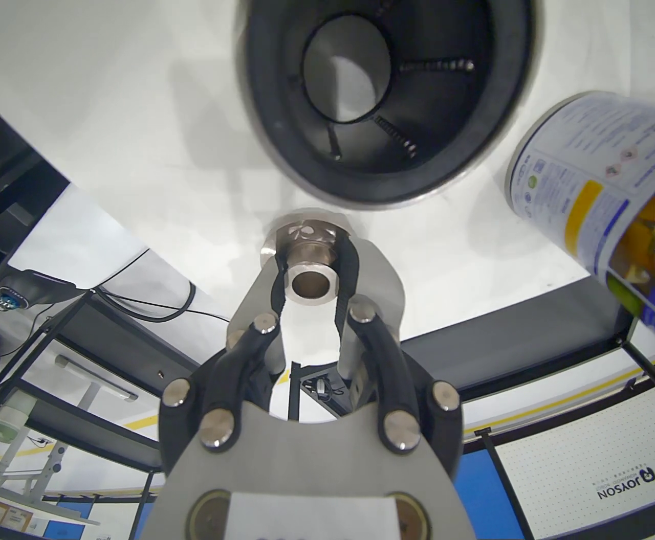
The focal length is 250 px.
Operator: From the camera, how far is the small metal fitting seen at (307, 277)?
Robot: roughly 122 millimeters
Operator: Length of the straight line joining the small metal fitting seen at (307, 277) and pixel (73, 187)?
Robot: roughly 450 millimeters
Operator: How much distance separates the camera from pixel (531, 364)?
Robot: roughly 615 millimeters
